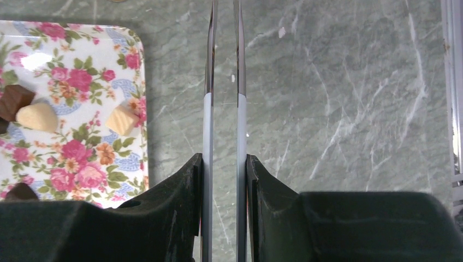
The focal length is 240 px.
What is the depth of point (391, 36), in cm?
27.9
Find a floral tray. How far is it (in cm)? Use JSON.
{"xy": [74, 62], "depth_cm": 25.3}
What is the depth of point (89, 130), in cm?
26.3
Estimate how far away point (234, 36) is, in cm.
26.5
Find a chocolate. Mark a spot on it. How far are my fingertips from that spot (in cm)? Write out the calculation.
Where the fingertips would meet: pixel (226, 159), depth ≈ 14.9 cm
Chocolate: pixel (16, 98), depth ≈ 23.9 cm
Forward = object depth - fingertip depth = 23.9 - 14.9 = 9.0 cm
Right of the fingertips ≈ -21.8 cm
Down from the fingertips ≈ -5.1 cm
Straight-line distance = √(forward² + right² + down²) = √(9.0² + (-21.8)² + (-5.1)²) = 24.1 cm
